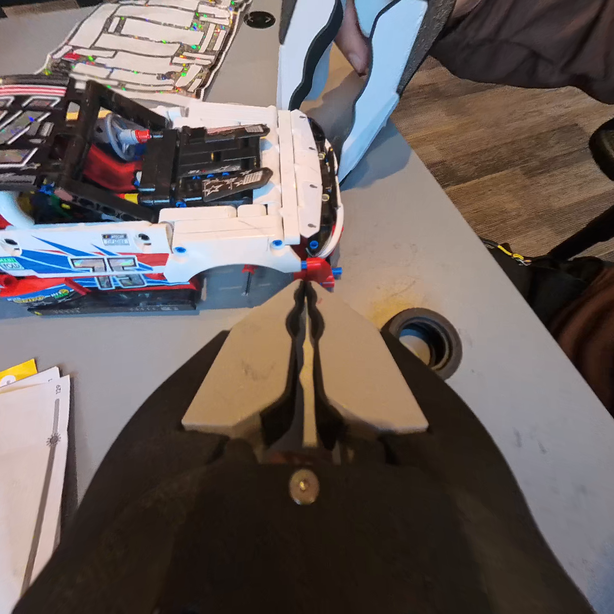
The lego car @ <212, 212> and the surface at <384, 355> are 4.3 in apart.
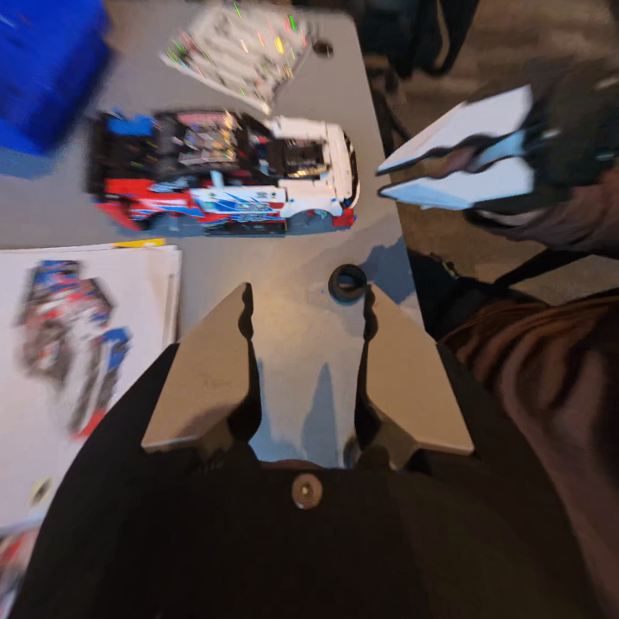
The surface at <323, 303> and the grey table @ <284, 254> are 3.0 in apart.
